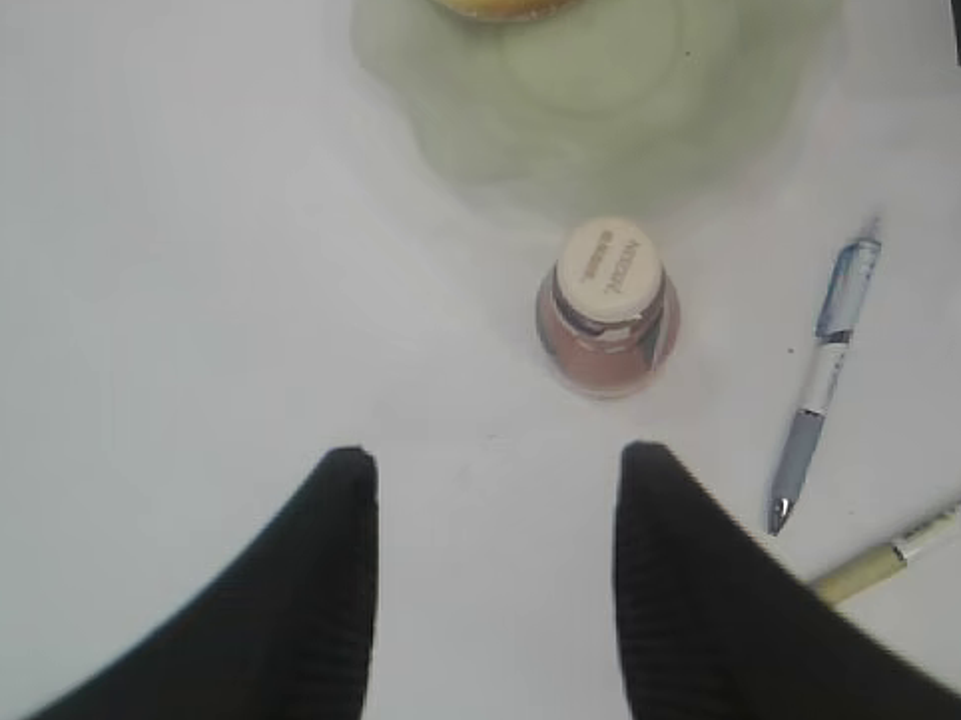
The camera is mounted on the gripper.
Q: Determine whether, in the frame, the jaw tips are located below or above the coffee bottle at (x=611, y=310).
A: below
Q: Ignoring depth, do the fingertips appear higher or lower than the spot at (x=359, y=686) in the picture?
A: higher
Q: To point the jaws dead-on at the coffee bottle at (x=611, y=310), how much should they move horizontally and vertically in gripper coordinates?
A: 37 mm right, 49 mm down
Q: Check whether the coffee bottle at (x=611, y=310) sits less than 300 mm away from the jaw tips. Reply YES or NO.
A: YES
